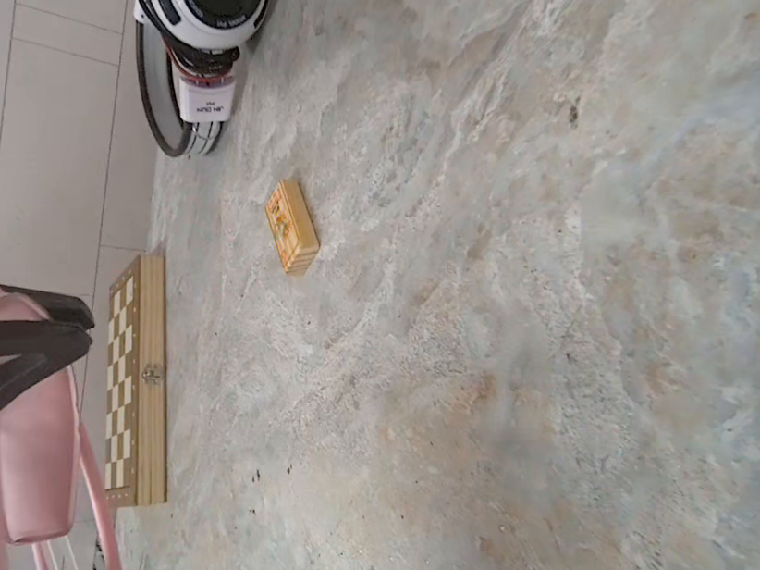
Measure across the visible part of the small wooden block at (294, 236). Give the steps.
Real size ≈ 6.2 cm
Edge pixels: (279, 183), (305, 270)
Size in the image = √((305 − 279)² + (270 − 183)²) = 91 px
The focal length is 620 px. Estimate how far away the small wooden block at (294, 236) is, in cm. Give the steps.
Depth = focal length × real size ÷ size in the image = 620 × 6.2 ÷ 91 = 42.2 cm
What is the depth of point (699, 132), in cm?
20.8
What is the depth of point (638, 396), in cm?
21.8
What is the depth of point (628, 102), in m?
0.23
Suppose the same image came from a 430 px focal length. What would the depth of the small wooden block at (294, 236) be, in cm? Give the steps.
Depth = focal length × real size ÷ size in the image = 430 × 6.2 ÷ 91 = 29.3 cm
